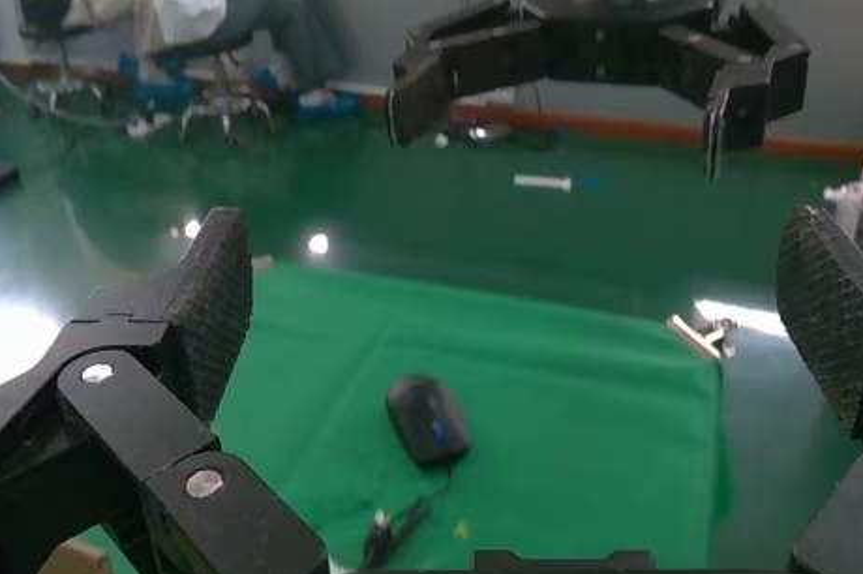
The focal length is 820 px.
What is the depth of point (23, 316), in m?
1.984
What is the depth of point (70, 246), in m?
2.312
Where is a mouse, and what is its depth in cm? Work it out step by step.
Position in the image: (430, 419)
Opposite edges: (406, 376), (450, 465)
Apparent size = sqrt((450 - 406)**2 + (465 - 376)**2) = 99 px
Real size ~ 9.0 cm
Depth = focal length * real size / apparent size = 820 * 9.0 / 99 = 74.5 cm
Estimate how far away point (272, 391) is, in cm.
79.2
